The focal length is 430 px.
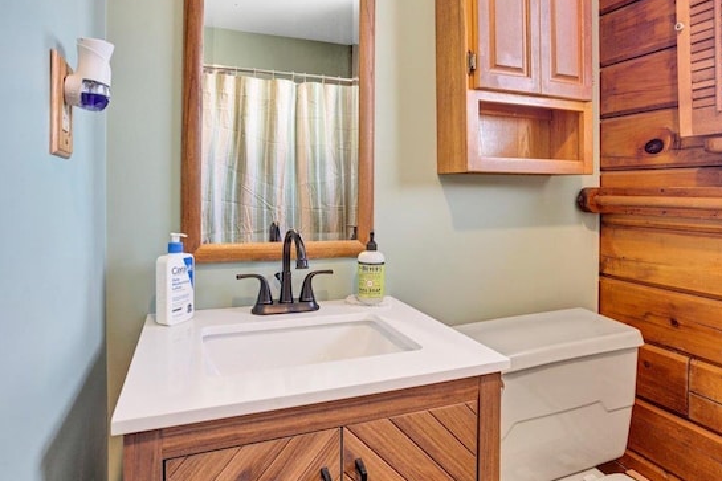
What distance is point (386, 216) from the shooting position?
51.3 inches

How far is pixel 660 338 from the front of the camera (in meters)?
1.40

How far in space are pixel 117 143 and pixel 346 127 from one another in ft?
1.97

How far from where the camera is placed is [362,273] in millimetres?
1170

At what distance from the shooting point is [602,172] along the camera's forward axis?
1598mm

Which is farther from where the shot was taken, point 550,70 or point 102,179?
point 550,70

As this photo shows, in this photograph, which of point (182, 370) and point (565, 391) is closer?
point (182, 370)

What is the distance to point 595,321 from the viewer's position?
1352 millimetres

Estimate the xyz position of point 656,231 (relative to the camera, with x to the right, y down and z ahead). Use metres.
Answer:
(0.97, -0.03, 1.40)

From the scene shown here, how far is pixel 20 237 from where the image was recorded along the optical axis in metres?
0.56

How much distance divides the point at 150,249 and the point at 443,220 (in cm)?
86

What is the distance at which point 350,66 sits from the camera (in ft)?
4.03

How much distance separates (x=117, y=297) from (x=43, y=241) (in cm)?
47

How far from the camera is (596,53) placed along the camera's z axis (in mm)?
1564

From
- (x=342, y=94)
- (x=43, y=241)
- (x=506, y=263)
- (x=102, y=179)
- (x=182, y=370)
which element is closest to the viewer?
(x=43, y=241)

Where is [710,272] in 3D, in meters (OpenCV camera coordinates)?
(1.02, 0.09, 1.25)

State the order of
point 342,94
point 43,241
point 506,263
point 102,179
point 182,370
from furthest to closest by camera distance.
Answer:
point 506,263 > point 342,94 > point 102,179 > point 182,370 > point 43,241

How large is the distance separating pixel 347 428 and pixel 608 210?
1.25 m

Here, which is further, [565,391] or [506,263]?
[506,263]

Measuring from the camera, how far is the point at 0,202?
503mm

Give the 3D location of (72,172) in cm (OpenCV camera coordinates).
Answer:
(-54, -13, 79)

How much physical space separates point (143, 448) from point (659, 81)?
1666 millimetres

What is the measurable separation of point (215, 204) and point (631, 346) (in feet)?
4.05
